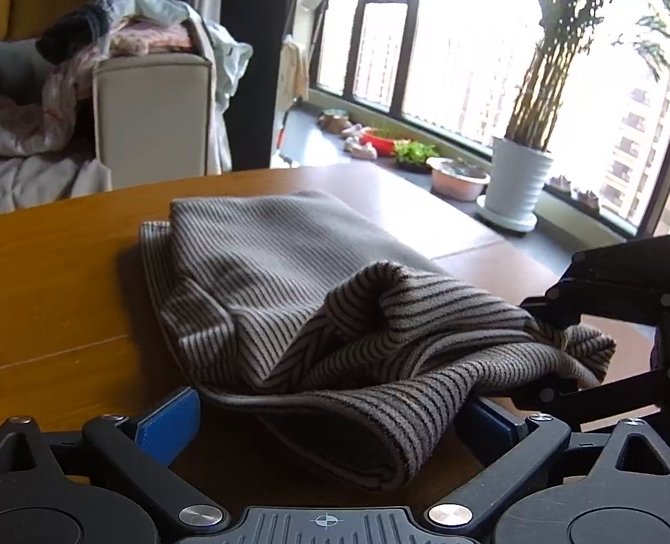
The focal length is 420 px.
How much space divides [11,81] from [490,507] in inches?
55.34

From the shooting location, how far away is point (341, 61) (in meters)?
3.530

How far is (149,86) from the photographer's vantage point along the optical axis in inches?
27.85

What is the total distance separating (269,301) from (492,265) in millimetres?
268

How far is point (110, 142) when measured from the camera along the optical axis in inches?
28.35

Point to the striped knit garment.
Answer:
(301, 313)

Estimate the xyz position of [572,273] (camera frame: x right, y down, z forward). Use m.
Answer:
(0.123, 0.000, 0.196)

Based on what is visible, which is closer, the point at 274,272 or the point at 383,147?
the point at 274,272

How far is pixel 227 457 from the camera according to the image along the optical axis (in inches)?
7.48

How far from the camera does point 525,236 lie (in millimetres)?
1848

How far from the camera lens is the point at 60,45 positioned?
0.645 m

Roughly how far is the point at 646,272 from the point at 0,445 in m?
0.253

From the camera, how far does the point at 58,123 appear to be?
70.3 cm

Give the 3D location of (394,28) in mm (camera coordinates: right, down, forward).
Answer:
(463, -1866, 2849)

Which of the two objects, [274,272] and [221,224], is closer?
[274,272]

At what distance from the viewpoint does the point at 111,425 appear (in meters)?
0.085

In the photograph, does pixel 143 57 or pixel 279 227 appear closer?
pixel 279 227

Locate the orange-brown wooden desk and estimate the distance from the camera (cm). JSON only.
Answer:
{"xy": [18, 313], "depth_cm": 24.6}
